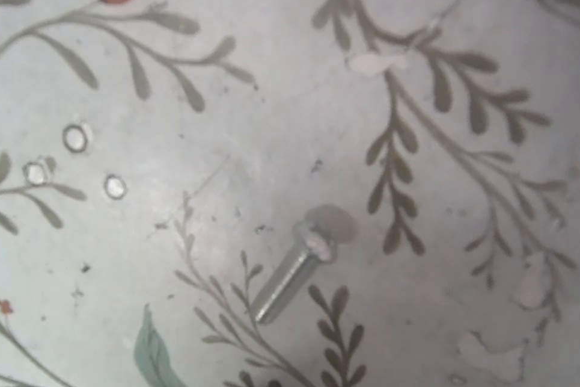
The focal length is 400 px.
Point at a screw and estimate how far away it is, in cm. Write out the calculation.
Location: (314, 250)
Edges: (270, 322), (322, 228)
Apparent size = √((322 - 270)² + (322 - 228)²) = 107 px
Actual size ≈ 2.4 cm
Depth = focal length × actual size / apparent size = 400 × 2.4 / 107 = 9.0 cm
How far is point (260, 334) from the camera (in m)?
0.092
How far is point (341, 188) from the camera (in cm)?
8.0
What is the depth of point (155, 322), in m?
0.095
